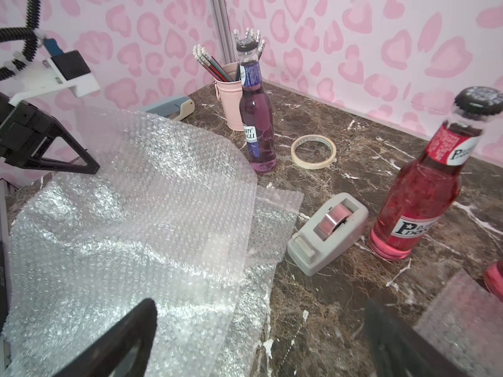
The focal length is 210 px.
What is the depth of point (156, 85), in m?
0.68
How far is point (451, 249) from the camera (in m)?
0.29
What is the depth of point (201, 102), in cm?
63.9
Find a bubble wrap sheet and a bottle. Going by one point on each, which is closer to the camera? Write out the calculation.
Bubble wrap sheet: at (473, 329), depth ~ 23.5 cm
Bottle: at (425, 187), depth ~ 19.9 cm
Comparison: 19.9 < 23.5
Closer: bottle
